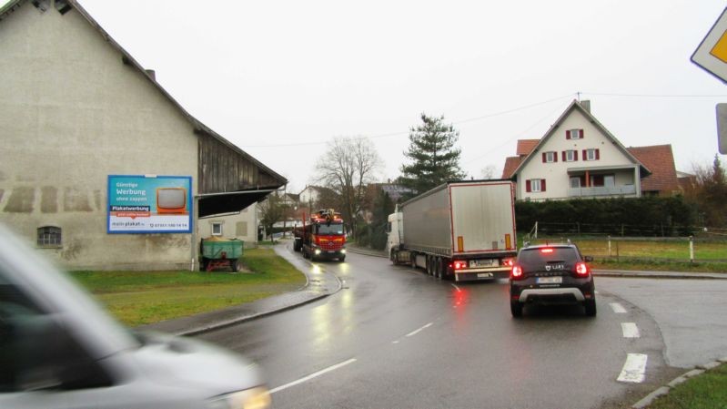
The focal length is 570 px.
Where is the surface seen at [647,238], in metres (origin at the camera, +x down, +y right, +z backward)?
(2.36, 19.93, -39.97)

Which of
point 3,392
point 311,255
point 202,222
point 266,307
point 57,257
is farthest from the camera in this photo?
point 202,222

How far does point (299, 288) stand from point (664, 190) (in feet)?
161

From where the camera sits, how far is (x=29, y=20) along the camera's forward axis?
23.7 m

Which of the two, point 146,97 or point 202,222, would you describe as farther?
point 202,222

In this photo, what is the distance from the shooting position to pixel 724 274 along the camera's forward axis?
21625mm

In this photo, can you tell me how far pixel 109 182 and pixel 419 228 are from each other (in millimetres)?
14600

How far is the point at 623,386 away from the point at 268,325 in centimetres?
787

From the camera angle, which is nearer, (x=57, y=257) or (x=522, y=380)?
(x=522, y=380)

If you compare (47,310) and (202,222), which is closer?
(47,310)

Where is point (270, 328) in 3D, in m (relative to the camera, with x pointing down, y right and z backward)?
(2.61, -1.96, -12.02)

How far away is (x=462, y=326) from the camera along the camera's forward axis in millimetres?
11281

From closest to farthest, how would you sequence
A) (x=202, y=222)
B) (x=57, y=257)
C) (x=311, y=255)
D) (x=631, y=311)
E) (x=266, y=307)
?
(x=631, y=311), (x=266, y=307), (x=57, y=257), (x=311, y=255), (x=202, y=222)

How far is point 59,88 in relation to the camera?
24062 mm

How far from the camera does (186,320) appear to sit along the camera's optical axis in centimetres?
1298

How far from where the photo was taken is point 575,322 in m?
11.3

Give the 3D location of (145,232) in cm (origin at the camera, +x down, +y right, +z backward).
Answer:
(123, -950, -2477)

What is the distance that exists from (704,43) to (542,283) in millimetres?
7544

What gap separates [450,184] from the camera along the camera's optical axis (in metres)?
21.9

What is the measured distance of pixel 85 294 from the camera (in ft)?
7.77

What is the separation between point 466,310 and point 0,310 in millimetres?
12696

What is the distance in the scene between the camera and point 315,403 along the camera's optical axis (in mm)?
6039

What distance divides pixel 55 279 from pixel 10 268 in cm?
17
